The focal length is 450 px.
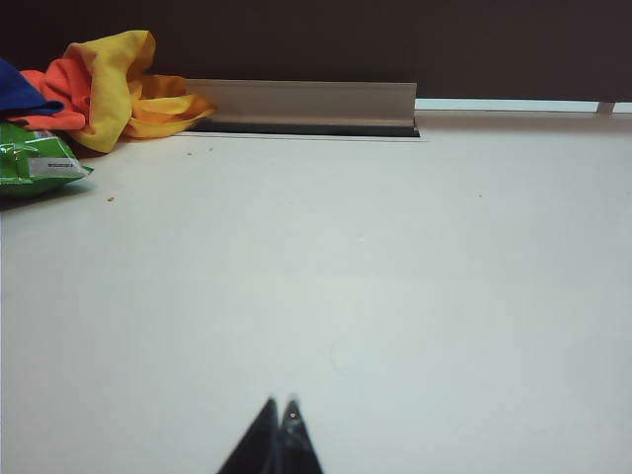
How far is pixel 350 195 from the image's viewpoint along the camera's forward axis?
495 mm

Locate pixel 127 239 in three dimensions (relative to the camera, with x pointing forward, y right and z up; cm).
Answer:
(41.7, -18.2, -0.1)

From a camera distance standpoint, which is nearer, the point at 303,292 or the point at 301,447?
the point at 301,447

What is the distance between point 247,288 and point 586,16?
0.648 m

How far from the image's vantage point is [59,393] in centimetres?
27.1

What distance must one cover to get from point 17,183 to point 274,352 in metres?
0.340

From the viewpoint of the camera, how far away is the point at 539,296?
0.347 m

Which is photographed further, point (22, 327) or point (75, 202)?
point (75, 202)

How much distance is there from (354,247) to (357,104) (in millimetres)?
379

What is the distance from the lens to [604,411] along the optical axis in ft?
0.853

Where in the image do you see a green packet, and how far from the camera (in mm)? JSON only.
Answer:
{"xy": [40, 163], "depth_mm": 467}

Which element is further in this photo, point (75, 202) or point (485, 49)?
point (485, 49)

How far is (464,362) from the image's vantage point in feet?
0.956

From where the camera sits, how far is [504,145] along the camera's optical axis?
618 millimetres

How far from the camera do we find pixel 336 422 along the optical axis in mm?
254

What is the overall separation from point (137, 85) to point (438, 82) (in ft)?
1.524

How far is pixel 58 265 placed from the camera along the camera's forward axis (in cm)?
38.2

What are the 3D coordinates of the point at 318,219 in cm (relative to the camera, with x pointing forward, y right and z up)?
(45.0, -0.6, 1.9)
